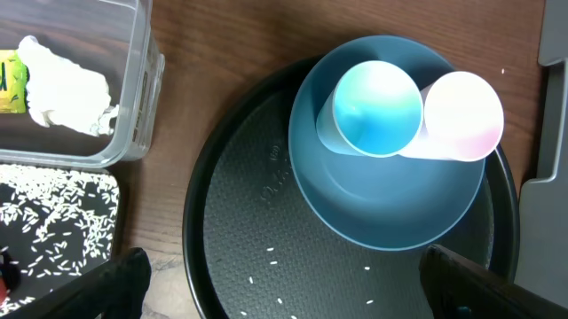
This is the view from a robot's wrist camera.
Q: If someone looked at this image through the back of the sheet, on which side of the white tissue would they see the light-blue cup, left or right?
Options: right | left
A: left
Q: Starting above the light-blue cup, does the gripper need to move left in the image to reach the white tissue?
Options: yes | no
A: yes
